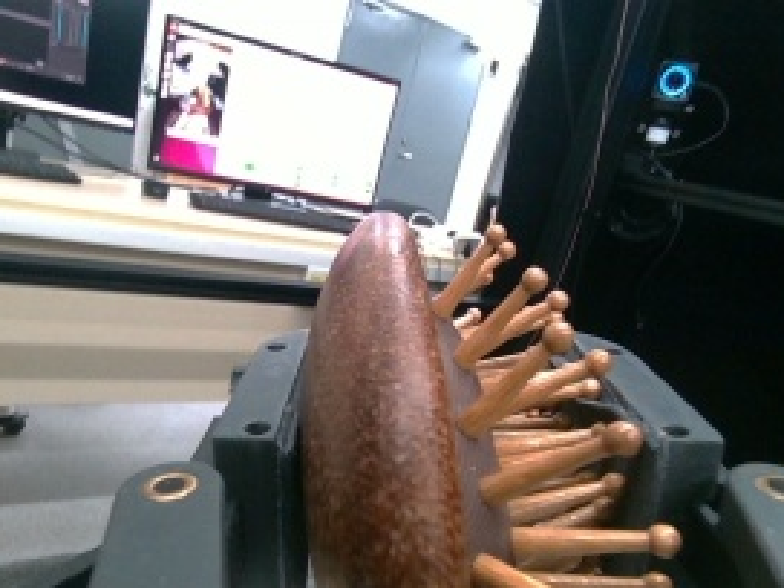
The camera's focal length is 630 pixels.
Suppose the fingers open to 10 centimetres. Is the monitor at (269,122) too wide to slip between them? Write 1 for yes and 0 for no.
1
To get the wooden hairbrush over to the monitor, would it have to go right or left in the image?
Left.
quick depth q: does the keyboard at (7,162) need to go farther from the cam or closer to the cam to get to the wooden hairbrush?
Closer.
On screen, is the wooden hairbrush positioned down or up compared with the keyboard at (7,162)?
Down.
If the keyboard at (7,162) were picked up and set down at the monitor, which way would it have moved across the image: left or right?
Right.
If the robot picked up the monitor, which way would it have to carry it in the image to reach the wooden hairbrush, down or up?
Down.
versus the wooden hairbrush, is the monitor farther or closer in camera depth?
Farther.
